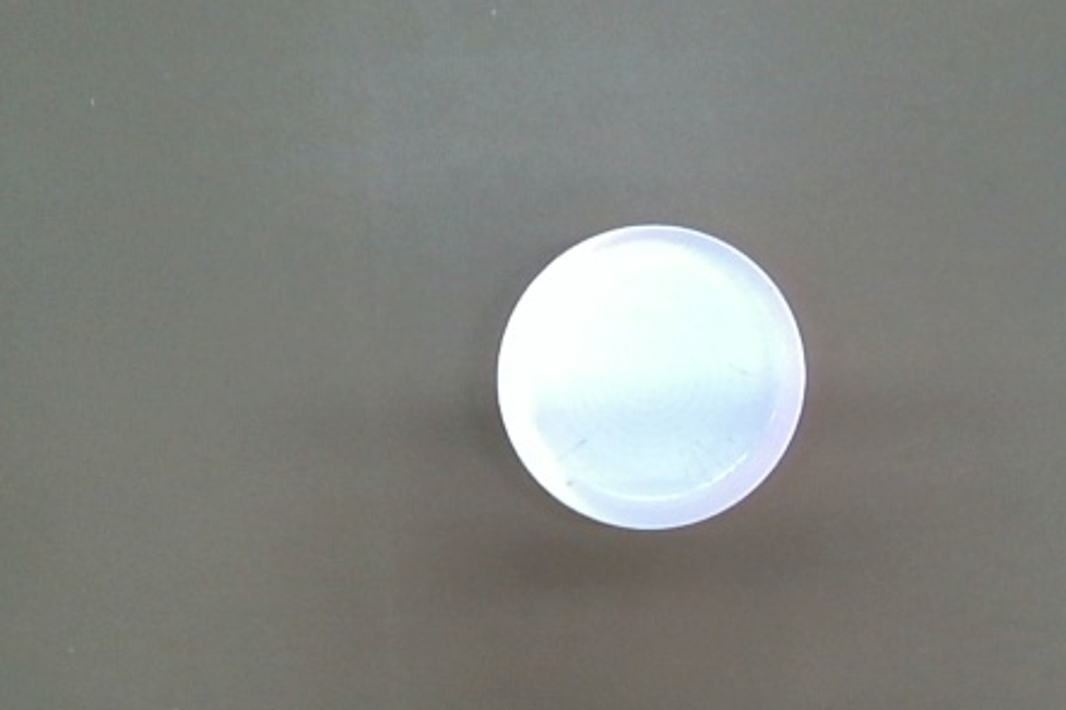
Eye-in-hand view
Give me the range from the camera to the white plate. 0.569m
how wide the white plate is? 0.184m
